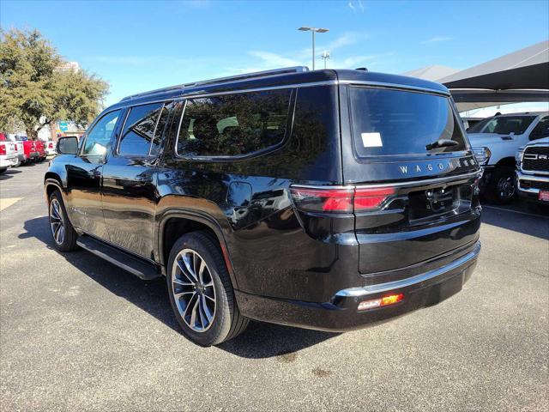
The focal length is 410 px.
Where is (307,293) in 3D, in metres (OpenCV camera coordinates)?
(0.19, 0.50, 2.33)

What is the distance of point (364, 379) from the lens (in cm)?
268

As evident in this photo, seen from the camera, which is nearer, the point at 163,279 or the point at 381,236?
the point at 381,236

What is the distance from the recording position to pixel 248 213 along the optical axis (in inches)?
98.4

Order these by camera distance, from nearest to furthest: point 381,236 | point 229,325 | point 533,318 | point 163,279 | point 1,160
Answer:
point 381,236, point 229,325, point 533,318, point 163,279, point 1,160

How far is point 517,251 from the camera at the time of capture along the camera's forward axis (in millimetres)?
5504

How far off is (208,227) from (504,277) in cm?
344

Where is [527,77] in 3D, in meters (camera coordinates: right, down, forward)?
(9.96, -5.04, 15.98)

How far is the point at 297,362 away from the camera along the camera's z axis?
2.88 metres

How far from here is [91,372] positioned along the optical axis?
9.13ft

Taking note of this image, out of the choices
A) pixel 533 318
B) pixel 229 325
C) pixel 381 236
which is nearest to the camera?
pixel 381 236

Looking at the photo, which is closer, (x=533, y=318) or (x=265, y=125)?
(x=265, y=125)

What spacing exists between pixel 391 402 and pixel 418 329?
101 centimetres

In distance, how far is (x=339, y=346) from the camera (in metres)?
3.09

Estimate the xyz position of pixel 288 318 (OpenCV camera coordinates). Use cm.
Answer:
(9, 68, 247)

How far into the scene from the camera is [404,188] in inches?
93.7

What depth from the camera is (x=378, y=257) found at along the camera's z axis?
7.52ft

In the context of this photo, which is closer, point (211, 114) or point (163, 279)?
point (211, 114)

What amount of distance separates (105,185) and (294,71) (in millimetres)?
2380

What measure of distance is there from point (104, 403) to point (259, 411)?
947 mm

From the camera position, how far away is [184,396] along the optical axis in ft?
8.29

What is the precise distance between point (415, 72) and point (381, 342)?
26.6m

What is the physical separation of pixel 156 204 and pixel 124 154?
0.87 metres
